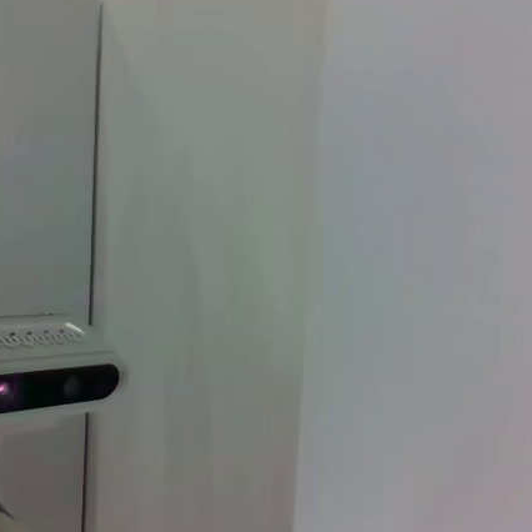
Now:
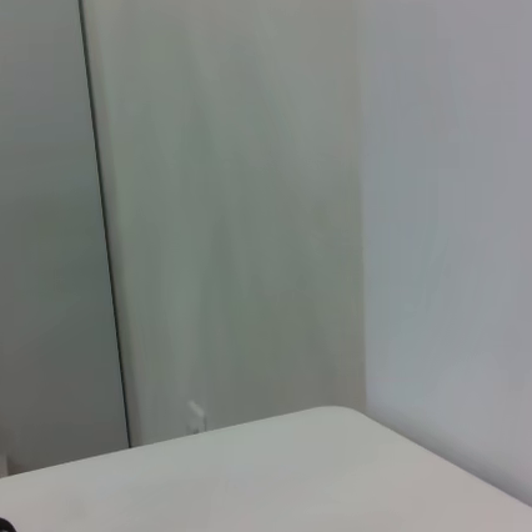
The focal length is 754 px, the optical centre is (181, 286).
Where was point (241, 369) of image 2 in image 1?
[195, 530]
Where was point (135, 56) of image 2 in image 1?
[137, 214]
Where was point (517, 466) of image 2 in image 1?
out of view
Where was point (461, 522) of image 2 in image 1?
out of view
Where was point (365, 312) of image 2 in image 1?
[297, 516]
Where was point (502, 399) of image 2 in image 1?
out of view
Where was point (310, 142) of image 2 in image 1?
[278, 329]
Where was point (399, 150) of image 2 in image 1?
[334, 377]
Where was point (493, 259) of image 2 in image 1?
[402, 497]
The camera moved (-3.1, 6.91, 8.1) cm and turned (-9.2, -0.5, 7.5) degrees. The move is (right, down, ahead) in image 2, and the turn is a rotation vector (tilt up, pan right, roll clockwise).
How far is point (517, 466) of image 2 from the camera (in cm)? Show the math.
Same point in image 1: out of view, so can't triangulate
Estimated depth ≈ 59.9 cm
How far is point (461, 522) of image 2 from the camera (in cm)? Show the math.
Same point in image 1: out of view, so can't triangulate
Estimated depth ≈ 55.8 cm
